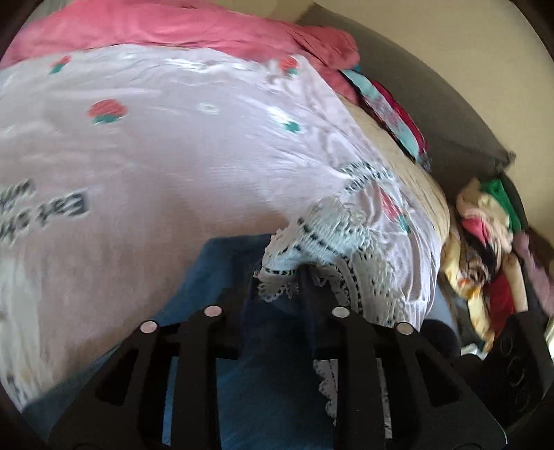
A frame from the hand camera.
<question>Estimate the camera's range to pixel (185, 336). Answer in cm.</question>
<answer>Estimated at 6.1 cm.</answer>
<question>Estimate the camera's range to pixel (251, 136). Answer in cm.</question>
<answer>Estimated at 27.8 cm.</answer>
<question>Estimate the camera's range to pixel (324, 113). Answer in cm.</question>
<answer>Estimated at 47.2 cm.</answer>
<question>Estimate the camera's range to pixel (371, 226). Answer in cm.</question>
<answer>Estimated at 28.2 cm.</answer>
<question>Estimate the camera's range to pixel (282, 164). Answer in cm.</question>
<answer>Estimated at 27.6 cm.</answer>
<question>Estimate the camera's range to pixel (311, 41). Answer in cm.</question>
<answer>Estimated at 78.1 cm.</answer>
